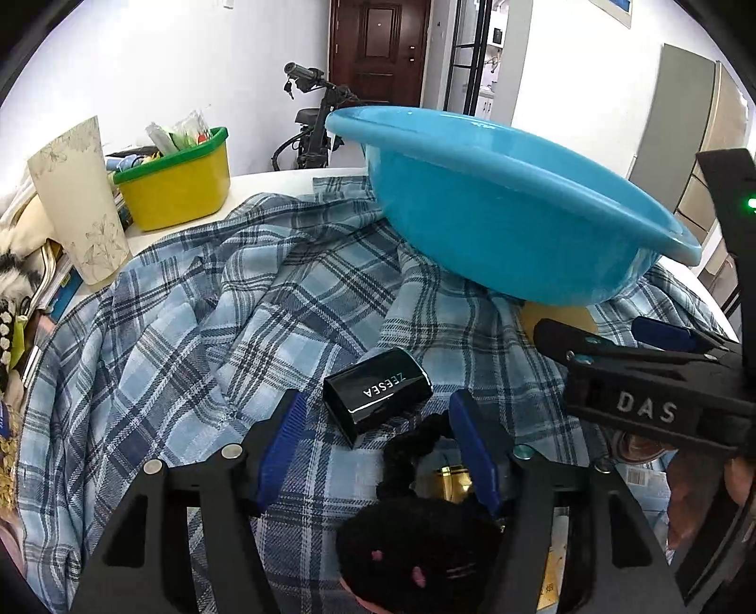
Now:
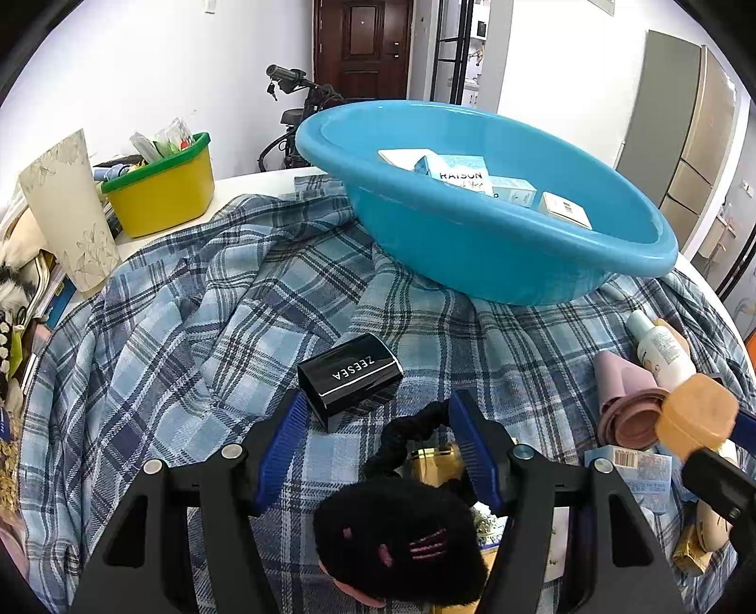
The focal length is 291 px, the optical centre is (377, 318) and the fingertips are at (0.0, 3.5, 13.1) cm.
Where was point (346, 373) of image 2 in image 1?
[377, 390]
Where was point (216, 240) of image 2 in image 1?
[233, 239]
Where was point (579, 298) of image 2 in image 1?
[596, 313]
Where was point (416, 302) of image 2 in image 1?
[443, 313]
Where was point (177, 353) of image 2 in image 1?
[192, 358]
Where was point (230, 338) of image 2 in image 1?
[248, 344]
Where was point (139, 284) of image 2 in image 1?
[150, 280]
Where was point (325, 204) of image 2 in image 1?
[346, 207]
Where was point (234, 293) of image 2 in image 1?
[252, 296]
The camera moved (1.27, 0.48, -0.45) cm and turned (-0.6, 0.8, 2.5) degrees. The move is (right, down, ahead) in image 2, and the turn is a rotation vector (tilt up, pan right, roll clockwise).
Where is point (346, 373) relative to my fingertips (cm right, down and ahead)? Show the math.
In image 1: (377, 390)
Lens distortion: small
Without the rotation = (377, 390) rotated by (0.6, -0.8, -2.5) degrees = (376, 387)
Disparity in x = 376 - 346 = 30 px
Pixels from centre = 376 - 377 = -1 px
Depth = (focal length * move right - pixels from centre * move ahead) / disparity = (291 * 1.27 - (-1) * (-0.45)) / 30 = (369.57 - 0.45) / 30 = 369.12 / 30 = 12.3 cm
Right of the camera = (x - centre x) * depth / focal length = (346 - 377) * 12.3 / 291 = -1.3 cm
Down from the camera = (y - centre y) * depth / focal length = (373 - 318) * 12.3 / 291 = 2.3 cm
From the fingertips = (right, down, depth) - fingertips = (-1.3, 2.3, 12.3) - (0.0, 3.5, 13.1) = (-1.3, -1.2, -0.8) cm
Is that point where the fingertips would close? maybe
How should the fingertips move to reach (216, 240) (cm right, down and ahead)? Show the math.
In image 1: (233, 239)
Lens distortion: too large to triangulate
Estimated depth ≈ 20.9 cm
Right of the camera ≈ -13.4 cm
Down from the camera ≈ -6.5 cm
From the fingertips = (right, down, depth) - fingertips = (-13.4, -6.5, 20.9) - (0.0, 3.5, 13.1) = (-13.4, -10.0, 7.8) cm
Is that point where the fingertips would close? no
